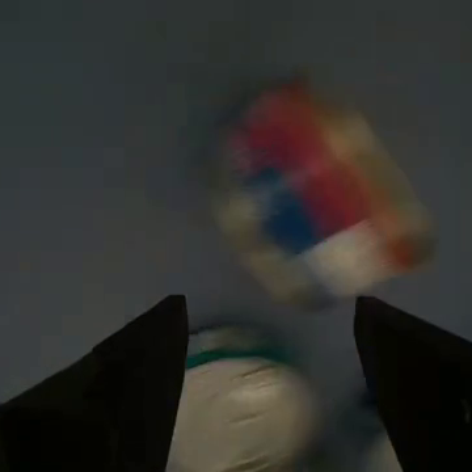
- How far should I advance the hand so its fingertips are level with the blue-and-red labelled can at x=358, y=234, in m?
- Approx. 0.035 metres.
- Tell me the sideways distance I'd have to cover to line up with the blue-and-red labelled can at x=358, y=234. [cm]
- Roughly 3.1 centimetres right.
